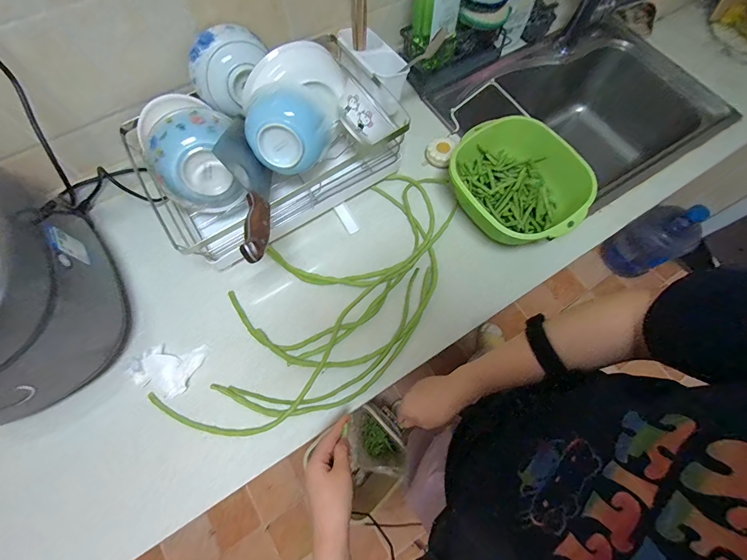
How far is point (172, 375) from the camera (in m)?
0.53
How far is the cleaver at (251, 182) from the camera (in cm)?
45.9
